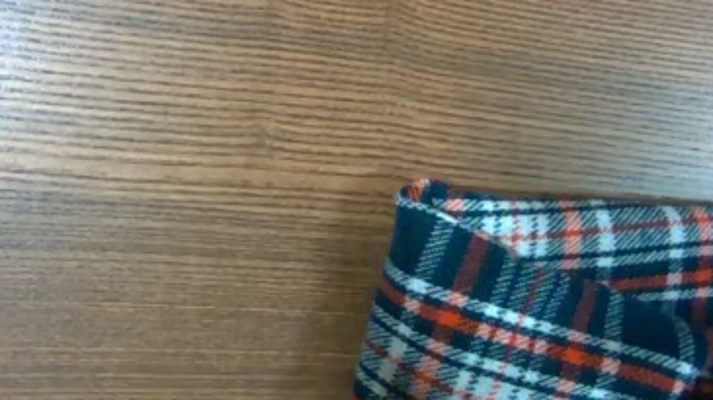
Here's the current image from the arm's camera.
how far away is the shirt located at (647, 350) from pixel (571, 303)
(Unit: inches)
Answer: The real-world distance between pixel (571, 303) and the shirt located at (647, 350) is approximately 1.1 inches.
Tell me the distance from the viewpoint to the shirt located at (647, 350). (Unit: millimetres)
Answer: The distance between the lens and the shirt located at (647, 350) is 185 millimetres.
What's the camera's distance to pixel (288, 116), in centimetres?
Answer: Pixel (288, 116) appears at a camera distance of 20.0 centimetres.
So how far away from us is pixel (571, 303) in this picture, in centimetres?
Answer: Measured from the camera, pixel (571, 303) is 18.7 centimetres away.
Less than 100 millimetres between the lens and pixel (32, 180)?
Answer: no
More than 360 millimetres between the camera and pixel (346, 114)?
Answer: no
